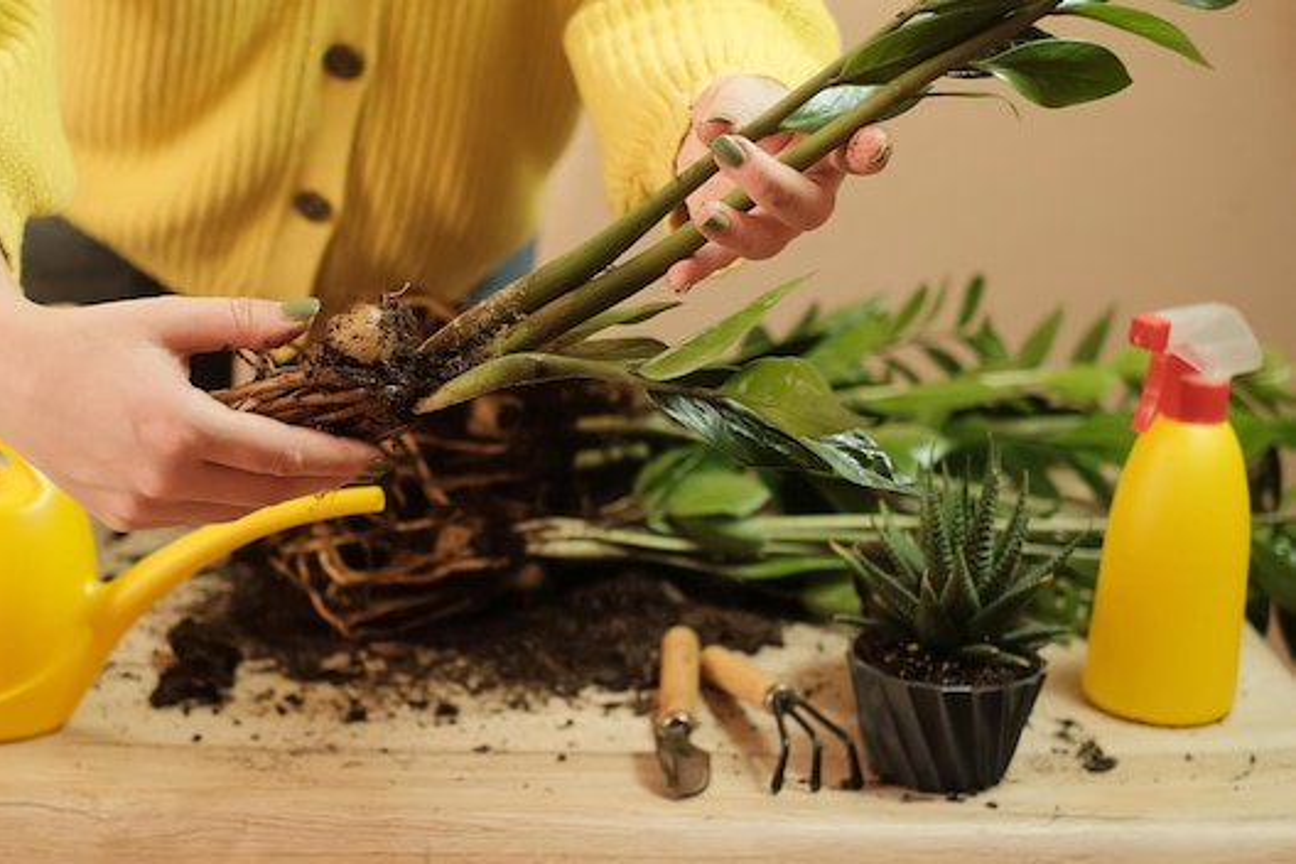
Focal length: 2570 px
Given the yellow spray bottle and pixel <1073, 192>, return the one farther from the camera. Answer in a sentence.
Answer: The farther one is pixel <1073, 192>.
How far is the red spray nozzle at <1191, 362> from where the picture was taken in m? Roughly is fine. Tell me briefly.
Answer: Roughly 1.3 meters.
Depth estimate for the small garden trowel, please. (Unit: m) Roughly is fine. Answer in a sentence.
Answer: That's 1.2 meters.
